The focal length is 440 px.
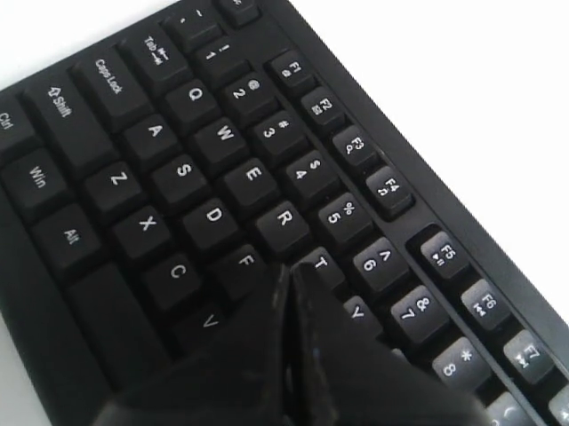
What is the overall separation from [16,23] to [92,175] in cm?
8.9

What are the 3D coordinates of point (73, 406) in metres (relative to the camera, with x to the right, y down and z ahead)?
(-0.061, 0.062, 0.129)

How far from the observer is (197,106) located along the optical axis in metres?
0.157

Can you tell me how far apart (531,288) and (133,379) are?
12.8cm

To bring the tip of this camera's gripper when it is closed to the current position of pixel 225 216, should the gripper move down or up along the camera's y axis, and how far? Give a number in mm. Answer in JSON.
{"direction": "up", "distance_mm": 27}

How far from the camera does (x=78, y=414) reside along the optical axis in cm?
12.8

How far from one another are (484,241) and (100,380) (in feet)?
0.425

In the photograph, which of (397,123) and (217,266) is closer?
(217,266)

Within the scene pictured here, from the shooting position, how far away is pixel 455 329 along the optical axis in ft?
0.453

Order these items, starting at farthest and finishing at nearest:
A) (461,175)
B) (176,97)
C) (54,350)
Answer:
1. (461,175)
2. (176,97)
3. (54,350)

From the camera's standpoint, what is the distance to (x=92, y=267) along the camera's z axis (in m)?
0.139

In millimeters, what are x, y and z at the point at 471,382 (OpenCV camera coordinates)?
(56, 56, 132)

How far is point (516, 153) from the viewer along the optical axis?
185mm

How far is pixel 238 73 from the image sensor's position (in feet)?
0.538

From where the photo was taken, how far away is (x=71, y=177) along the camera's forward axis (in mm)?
148

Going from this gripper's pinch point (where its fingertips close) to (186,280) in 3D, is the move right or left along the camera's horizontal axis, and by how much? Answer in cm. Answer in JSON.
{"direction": "left", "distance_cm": 3.2}

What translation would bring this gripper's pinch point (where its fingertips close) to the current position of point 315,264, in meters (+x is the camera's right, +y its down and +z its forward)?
(0.008, -0.011, 0.021)

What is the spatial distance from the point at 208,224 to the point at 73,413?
0.067 meters

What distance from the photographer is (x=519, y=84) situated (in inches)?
7.76

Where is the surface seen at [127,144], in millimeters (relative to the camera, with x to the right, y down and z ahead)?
(-54, -18, 152)

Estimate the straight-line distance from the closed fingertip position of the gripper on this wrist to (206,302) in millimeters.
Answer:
31

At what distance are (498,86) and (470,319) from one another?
0.111 meters

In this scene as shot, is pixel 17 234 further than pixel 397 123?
No

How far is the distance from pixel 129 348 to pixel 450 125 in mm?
149

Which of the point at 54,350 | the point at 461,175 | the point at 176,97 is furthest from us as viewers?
the point at 461,175

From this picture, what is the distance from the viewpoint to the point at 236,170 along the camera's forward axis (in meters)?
0.150

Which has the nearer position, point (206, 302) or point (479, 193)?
point (206, 302)
